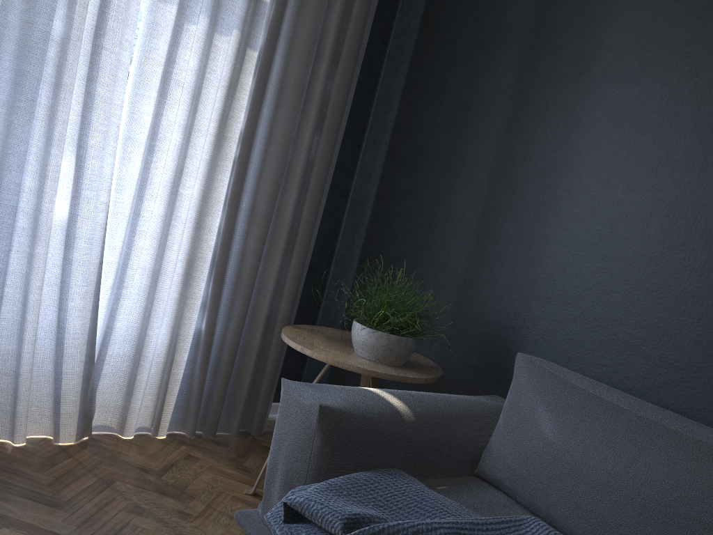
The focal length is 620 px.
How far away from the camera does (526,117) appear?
2.28 m

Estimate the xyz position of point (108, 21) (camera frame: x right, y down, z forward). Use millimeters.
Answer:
(-818, -844, 2041)

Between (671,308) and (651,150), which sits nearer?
(671,308)

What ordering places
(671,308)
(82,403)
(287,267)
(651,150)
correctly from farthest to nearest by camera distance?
(287,267) > (82,403) > (651,150) > (671,308)

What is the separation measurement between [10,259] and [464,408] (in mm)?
1551

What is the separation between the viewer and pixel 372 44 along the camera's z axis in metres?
2.94

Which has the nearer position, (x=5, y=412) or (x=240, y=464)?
(x=5, y=412)

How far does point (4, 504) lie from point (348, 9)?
7.28 ft

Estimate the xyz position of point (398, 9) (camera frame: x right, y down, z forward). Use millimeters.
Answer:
(203, -1291, 2976)

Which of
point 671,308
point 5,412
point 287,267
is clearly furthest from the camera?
point 287,267

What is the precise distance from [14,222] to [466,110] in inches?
67.8

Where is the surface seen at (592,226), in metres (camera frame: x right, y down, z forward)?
(0.77, -0.17, 2.00)

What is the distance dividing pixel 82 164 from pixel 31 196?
0.19m

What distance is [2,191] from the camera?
1.97 meters

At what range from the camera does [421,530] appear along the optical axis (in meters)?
1.24

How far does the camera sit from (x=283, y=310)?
271 centimetres

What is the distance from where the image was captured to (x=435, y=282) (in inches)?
99.0

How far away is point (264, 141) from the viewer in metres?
2.54

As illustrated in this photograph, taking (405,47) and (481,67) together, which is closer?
(481,67)

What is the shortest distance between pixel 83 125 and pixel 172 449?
1.25 meters

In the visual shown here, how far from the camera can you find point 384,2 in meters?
2.92

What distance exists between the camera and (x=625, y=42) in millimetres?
2011

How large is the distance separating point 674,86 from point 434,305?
1137mm
